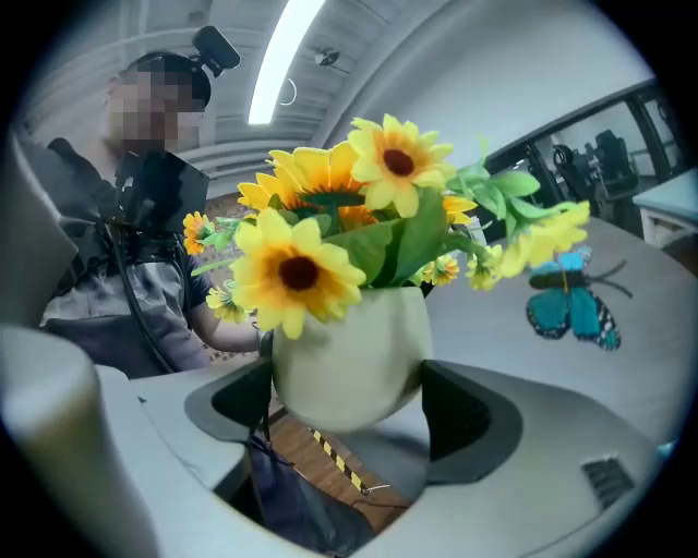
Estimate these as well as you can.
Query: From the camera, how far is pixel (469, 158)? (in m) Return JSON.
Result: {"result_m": 1.176}
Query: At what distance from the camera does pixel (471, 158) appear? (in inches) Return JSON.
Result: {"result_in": 45.7}
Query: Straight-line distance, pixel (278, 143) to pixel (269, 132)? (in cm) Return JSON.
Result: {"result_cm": 18.2}
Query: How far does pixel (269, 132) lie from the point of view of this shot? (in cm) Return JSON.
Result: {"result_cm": 125.7}
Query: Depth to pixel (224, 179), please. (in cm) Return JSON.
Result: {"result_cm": 139.3}
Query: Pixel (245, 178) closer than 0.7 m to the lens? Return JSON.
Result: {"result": false}
